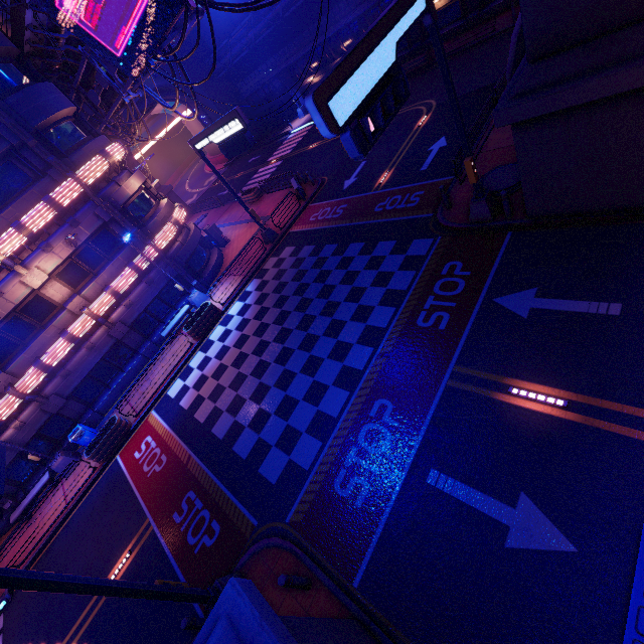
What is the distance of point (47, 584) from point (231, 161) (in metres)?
51.6

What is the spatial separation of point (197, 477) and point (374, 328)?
8.82 m

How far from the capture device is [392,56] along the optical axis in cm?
741

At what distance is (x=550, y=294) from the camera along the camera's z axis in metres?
9.09

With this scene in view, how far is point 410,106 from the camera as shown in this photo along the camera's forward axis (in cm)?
2356

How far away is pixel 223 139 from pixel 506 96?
12.5 m

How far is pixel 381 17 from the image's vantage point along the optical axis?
6.96 metres

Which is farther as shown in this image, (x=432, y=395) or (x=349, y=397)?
(x=349, y=397)

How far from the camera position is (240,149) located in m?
15.7

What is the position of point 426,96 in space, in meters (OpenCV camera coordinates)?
(7.45, -16.17, 23.05)

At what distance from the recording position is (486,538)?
6.66 m

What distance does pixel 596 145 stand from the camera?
8289mm

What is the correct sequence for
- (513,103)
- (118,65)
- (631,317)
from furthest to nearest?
(118,65) > (513,103) > (631,317)

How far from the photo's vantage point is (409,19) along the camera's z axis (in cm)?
763

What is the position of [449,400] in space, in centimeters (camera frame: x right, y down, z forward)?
(349, 217, 883)

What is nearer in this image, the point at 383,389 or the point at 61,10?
the point at 383,389

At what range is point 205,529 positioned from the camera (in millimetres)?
10633

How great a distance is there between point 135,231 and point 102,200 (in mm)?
2170

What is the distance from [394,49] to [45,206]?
17.5 metres

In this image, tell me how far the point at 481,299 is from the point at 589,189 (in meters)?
4.14

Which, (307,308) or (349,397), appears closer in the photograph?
(349,397)

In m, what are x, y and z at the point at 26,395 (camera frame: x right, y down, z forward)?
(-14.98, 3.75, 16.33)

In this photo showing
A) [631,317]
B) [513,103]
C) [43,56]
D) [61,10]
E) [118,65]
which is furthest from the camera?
[43,56]
